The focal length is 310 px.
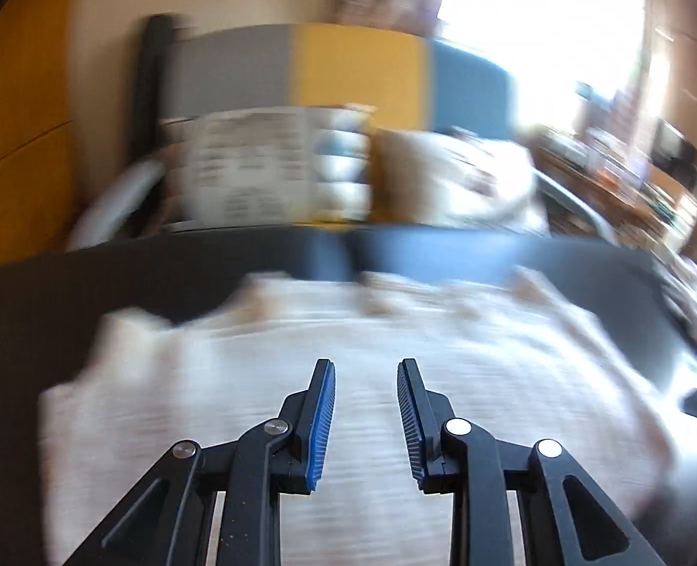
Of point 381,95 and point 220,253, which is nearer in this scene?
point 220,253

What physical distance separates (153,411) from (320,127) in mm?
699

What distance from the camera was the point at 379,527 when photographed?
11.1cm

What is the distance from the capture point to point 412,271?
12.79 inches

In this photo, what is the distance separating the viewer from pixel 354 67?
706mm

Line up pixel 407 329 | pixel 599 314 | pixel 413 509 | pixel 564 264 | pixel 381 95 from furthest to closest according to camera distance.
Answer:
pixel 381 95
pixel 564 264
pixel 599 314
pixel 407 329
pixel 413 509

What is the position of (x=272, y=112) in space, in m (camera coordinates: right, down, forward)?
(-0.192, -0.421, 0.659)

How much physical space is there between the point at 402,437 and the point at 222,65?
36.03 inches

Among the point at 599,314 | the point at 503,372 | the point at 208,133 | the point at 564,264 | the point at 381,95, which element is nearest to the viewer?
the point at 503,372

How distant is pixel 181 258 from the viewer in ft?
1.028

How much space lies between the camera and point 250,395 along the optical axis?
17.4 centimetres

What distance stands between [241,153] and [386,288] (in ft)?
1.850

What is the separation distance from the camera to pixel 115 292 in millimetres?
262

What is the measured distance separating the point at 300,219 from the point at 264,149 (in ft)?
0.638

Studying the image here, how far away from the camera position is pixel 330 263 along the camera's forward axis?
0.326 metres

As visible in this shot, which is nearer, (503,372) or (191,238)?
(503,372)

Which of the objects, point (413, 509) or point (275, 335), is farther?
point (275, 335)

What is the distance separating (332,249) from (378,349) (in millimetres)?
163

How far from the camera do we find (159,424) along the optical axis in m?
0.146

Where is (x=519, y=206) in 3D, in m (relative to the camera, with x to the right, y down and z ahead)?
(0.522, -0.240, 0.819)

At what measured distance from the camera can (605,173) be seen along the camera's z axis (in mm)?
984

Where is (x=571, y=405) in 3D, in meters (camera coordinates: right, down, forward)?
(0.156, 0.086, 0.161)

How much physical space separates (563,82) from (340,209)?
146.4 cm
